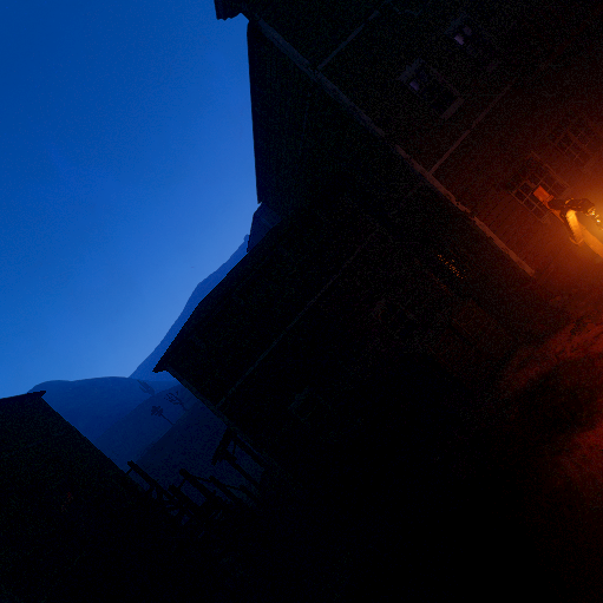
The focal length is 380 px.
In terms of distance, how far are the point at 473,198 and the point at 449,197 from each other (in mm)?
712

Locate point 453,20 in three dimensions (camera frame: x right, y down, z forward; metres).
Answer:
(4.23, -7.79, 10.58)

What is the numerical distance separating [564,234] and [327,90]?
7.46m

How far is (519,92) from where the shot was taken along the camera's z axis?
10524 millimetres

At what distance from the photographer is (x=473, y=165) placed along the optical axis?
10119mm

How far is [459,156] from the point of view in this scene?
10112 millimetres

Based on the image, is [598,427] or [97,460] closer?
[598,427]

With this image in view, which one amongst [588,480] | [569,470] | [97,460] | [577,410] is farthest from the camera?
[97,460]

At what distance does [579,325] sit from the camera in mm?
8752

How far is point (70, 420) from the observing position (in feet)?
237

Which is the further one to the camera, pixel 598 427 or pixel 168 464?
pixel 168 464

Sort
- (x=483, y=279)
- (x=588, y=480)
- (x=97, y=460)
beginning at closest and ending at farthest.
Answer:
1. (x=588, y=480)
2. (x=483, y=279)
3. (x=97, y=460)

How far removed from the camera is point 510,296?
11532 mm

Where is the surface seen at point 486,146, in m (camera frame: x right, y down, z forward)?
(5.04, -4.19, 10.23)

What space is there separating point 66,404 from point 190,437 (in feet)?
182

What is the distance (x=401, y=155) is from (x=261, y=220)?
77.0 feet

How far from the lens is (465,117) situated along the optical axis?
10.3 m

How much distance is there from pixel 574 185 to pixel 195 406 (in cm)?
4224

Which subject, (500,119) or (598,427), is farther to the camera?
(500,119)

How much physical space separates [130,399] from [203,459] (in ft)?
175

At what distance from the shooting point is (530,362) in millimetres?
9221

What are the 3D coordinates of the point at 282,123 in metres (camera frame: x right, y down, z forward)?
(-0.64, -6.14, 13.21)

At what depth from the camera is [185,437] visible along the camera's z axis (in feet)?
123
